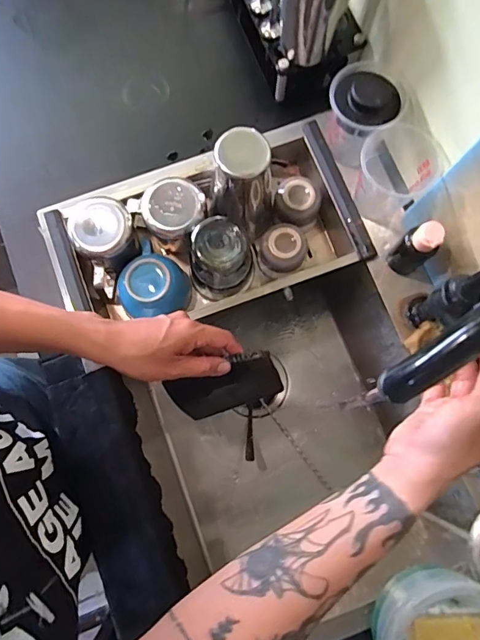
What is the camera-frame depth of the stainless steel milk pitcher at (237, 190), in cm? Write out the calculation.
Edge pixels: (256, 130), (250, 240)
Real size across the view ≈ 13.7 cm
Apparent size = √((256 − 250)² + (240 − 130)²) = 110 px
Focal length ≈ 460 px
Distance from the camera = focal length × real size ÷ apparent size = 460 × 13.7 ÷ 110 = 57.3 cm
